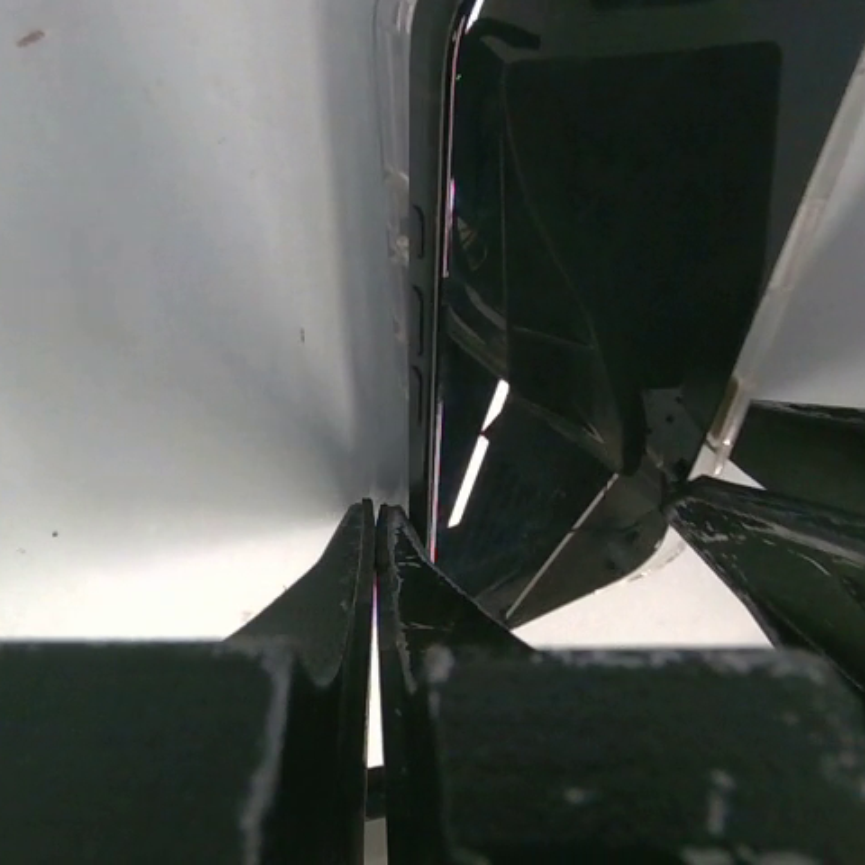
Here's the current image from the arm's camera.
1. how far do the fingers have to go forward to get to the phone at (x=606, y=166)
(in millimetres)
26
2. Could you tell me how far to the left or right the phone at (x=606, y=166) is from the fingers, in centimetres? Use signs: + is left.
-3.9
